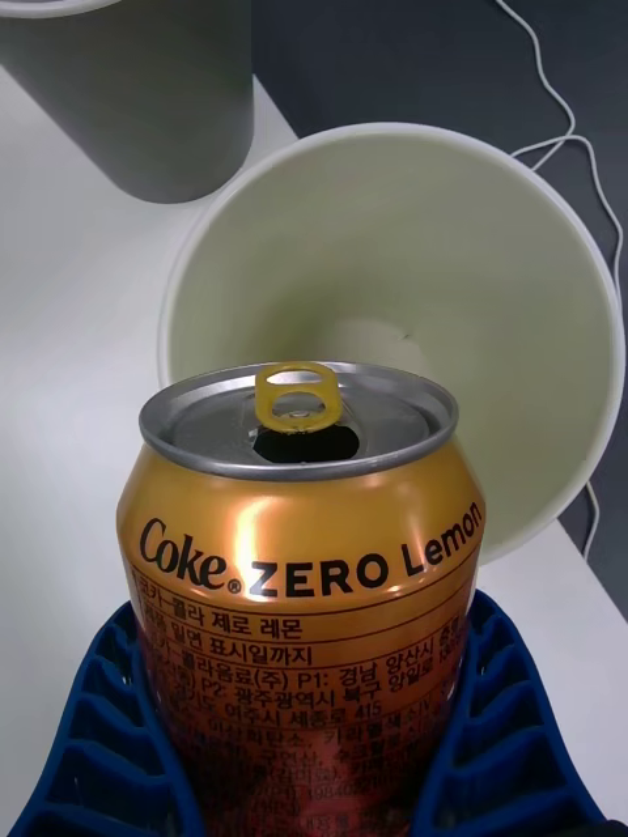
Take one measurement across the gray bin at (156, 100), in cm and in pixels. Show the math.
Real span ~ 16.3 cm
Opposite edges: (38, 101), (251, 101)
Span in pixels = 251 - 38 = 213 px
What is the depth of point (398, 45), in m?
1.196
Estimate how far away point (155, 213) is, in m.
0.486
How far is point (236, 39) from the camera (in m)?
0.337
